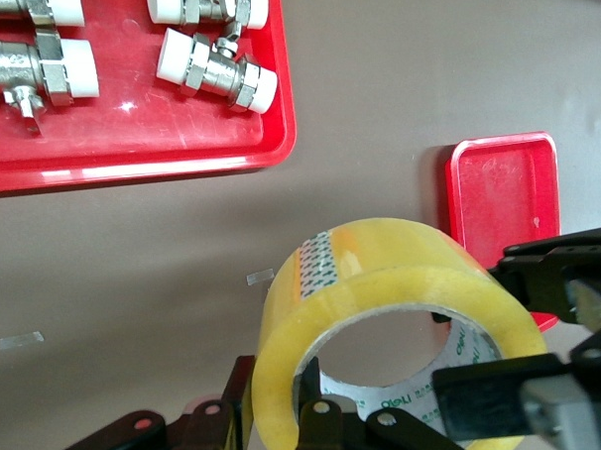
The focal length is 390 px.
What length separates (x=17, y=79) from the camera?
0.885 ft

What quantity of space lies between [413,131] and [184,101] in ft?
1.007

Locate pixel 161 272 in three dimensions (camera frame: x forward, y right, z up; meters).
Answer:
(0.364, -0.132, -0.045)

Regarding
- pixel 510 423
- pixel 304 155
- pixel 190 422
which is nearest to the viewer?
pixel 190 422

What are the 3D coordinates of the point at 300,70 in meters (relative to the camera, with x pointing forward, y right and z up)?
(0.433, -0.001, 0.172)

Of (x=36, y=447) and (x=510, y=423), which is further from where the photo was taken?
(x=36, y=447)

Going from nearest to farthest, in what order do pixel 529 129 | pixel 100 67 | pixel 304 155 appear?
pixel 100 67
pixel 304 155
pixel 529 129

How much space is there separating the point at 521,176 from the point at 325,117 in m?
0.411

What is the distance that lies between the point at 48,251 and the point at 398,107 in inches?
16.84

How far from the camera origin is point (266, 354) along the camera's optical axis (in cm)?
13.0

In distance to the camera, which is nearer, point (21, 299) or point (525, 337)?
point (525, 337)

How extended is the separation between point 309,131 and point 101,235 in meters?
0.243

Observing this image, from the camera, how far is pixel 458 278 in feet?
0.397

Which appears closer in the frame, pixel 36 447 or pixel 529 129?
pixel 36 447

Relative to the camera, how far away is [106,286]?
340 mm

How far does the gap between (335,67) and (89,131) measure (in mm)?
277

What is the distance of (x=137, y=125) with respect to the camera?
347 mm

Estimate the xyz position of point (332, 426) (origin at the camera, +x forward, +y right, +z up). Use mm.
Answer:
(106, 9, -57)

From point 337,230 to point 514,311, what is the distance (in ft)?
0.223

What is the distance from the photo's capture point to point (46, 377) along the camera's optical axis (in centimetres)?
31.9

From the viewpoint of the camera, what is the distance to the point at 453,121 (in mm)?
566

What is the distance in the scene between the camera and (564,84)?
72.0 cm

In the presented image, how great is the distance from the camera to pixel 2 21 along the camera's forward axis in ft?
0.962
